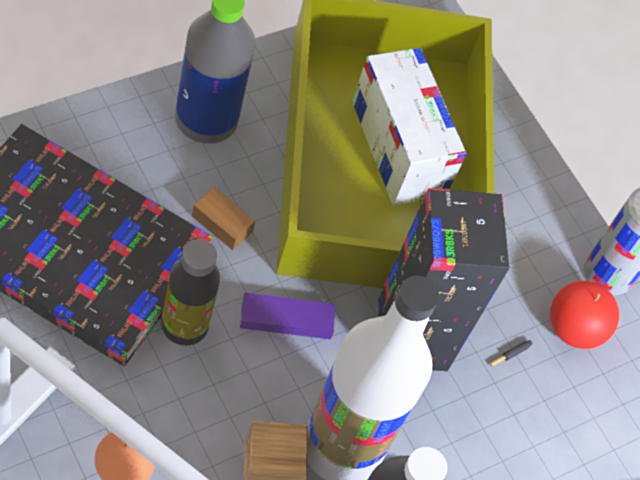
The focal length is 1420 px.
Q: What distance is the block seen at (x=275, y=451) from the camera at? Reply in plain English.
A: Looks like 1.24 m.
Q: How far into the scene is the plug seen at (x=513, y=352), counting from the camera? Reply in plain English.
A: It's 1.38 m away.
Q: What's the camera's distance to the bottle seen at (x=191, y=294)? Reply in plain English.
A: Around 1.25 m.
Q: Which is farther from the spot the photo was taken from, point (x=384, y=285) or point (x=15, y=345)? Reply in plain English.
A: Point (x=384, y=285), I'd say.
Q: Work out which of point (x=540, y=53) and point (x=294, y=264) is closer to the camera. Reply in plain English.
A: Going with point (x=294, y=264).
